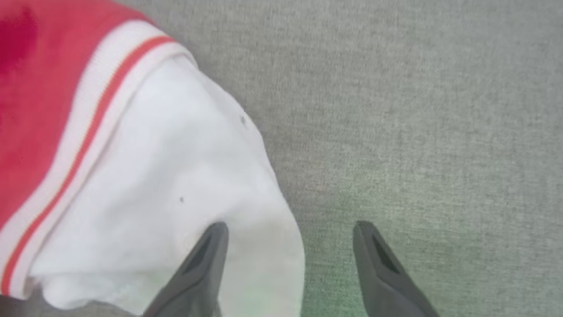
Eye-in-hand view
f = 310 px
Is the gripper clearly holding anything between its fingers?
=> No, nothing clearly gripped
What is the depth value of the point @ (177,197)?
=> The range from the camera to the point @ (177,197) is 0.099 meters.
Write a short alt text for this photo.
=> A red and white piece of fabric lies on a grey woven surface, with two dark gripper fingers at the bottom edge.
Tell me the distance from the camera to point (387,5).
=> Relative to the camera, point (387,5) sits at a depth of 0.162 meters.
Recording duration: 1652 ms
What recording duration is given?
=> 1652 ms
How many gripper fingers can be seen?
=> Two gripper fingers can be seen.
